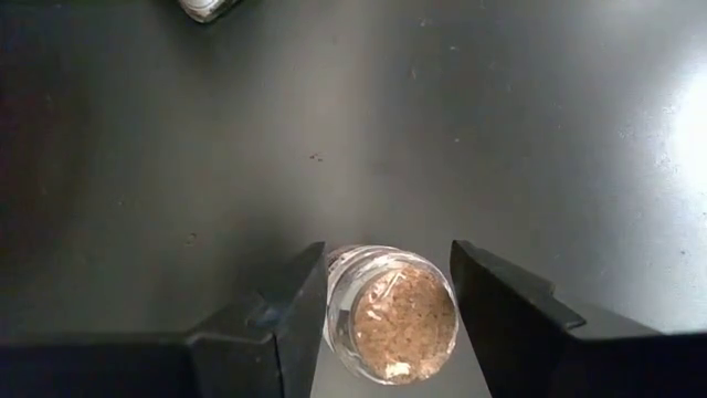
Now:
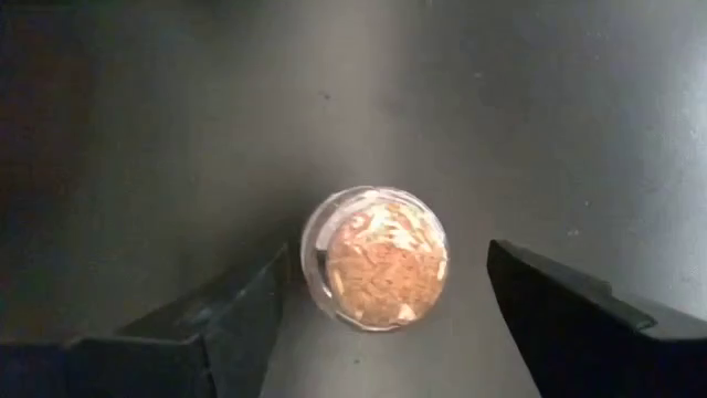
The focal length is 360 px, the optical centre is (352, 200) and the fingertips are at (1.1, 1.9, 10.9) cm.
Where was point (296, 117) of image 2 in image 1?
[287, 177]
